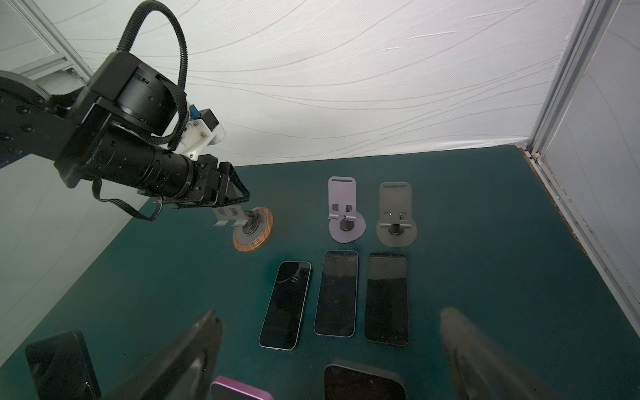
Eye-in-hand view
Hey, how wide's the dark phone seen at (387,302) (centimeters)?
6.9 centimeters
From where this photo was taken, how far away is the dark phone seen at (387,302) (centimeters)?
38.8 centimeters
